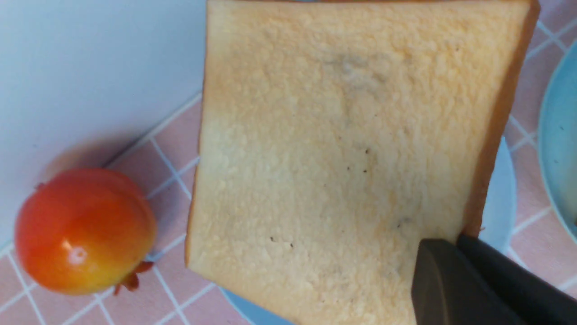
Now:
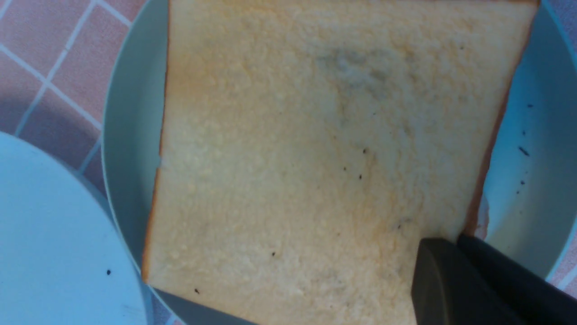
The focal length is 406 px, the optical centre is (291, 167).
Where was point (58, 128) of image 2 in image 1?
hidden
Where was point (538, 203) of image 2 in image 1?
out of view
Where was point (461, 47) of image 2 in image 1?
moved
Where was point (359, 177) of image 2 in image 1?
moved
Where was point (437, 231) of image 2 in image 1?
moved
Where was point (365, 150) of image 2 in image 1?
moved
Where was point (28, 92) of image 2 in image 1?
hidden
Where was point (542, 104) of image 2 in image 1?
out of view
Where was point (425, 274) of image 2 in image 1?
on the gripper
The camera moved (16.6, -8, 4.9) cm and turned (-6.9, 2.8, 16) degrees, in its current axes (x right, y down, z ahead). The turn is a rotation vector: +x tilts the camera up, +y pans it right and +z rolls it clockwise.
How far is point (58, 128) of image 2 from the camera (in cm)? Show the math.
Match in image 1: hidden, so can't triangulate
Depth by eye: about 20.7 cm
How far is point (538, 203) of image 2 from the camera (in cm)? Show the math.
Match in image 1: out of view, so can't triangulate
Depth by eye: about 16.6 cm
